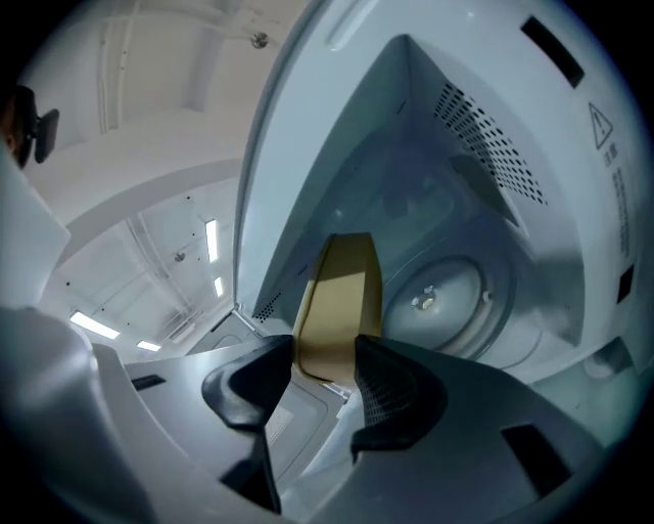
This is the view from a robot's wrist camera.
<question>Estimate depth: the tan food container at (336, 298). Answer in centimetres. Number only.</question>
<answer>10.9</answer>
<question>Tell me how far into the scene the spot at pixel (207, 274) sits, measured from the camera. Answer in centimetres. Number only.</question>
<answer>437.9</answer>
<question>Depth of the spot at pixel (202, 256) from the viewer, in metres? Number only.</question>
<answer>3.673</answer>
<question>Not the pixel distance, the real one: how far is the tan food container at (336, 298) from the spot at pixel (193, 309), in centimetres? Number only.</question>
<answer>634.6</answer>
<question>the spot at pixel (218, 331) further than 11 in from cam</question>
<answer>Nope.</answer>
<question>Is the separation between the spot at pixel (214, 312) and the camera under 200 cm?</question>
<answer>Nope.</answer>
